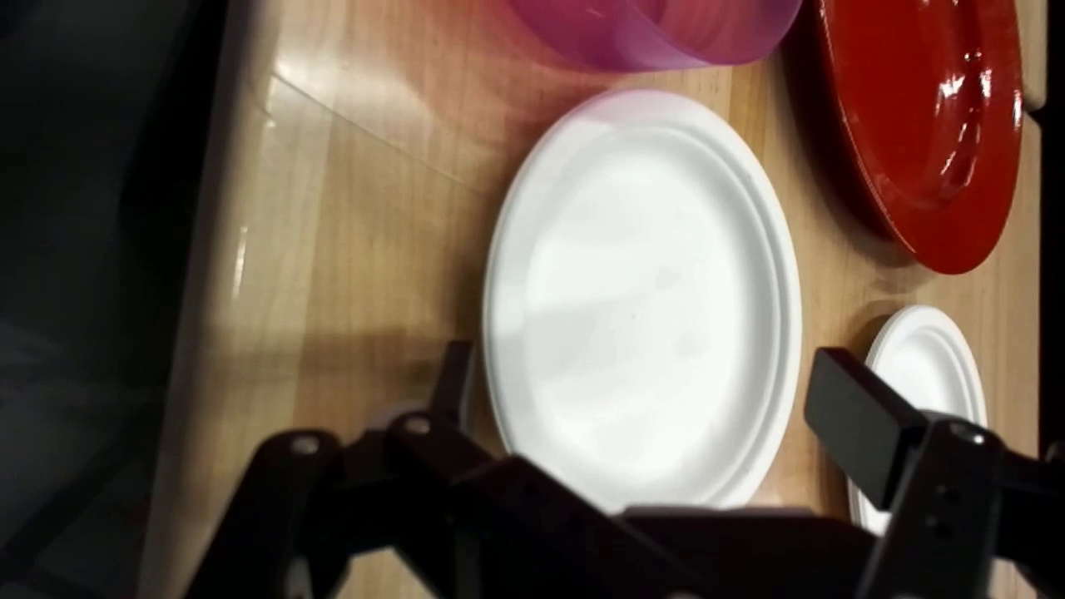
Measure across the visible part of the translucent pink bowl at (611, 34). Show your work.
Actual span ≈ 7.4 cm
Opposite edges: (539, 35), (784, 35)
Span in pixels = 784 − 539 = 245 px
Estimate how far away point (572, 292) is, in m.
0.192
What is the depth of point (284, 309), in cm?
13.9
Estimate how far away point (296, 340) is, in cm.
14.1
